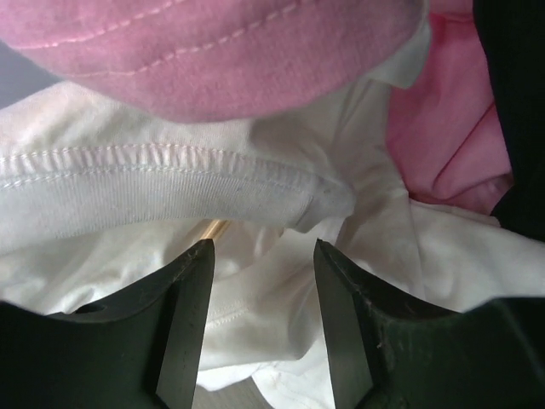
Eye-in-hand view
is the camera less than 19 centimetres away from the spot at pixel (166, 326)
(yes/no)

Yes.

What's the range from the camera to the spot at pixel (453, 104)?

Maybe 20.1 centimetres.

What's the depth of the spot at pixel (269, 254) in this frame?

That's 16.4 centimetres.

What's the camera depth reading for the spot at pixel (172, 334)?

That's 8.5 centimetres.

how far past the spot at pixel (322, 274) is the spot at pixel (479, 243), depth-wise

About 3.4 centimetres further away.

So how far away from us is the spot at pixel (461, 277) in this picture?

The depth is 16.2 centimetres.

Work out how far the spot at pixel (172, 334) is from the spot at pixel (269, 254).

~8.3 centimetres

